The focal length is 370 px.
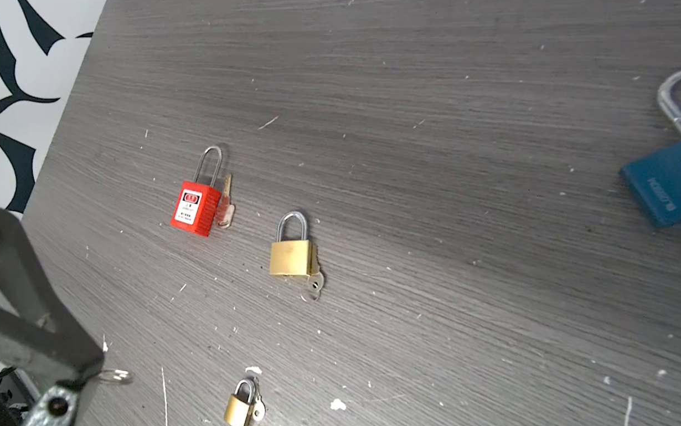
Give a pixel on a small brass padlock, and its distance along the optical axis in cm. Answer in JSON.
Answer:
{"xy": [241, 406], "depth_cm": 27.9}

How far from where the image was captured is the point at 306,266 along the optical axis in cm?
29.4

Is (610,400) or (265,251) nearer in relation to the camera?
(610,400)

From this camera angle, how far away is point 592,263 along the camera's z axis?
24.2cm

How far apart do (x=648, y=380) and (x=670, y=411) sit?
14 millimetres

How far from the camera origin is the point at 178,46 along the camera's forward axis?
1.505 ft

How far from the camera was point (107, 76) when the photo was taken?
514 mm

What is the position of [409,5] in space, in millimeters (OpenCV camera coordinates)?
(51, -159, 339)

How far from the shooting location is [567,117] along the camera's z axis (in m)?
0.271

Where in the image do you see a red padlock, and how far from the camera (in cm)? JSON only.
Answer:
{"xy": [196, 208], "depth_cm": 34.2}

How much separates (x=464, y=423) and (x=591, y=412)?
0.061 metres

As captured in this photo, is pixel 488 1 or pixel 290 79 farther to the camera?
pixel 290 79

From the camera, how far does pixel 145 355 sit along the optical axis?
1.118ft

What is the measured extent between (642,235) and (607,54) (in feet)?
0.350

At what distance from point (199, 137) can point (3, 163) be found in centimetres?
43.5

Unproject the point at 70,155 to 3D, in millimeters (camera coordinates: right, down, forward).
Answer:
(-411, -84, 500)

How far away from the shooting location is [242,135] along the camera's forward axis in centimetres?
37.2

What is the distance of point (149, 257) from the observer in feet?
1.234

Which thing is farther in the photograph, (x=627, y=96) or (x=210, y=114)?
(x=210, y=114)
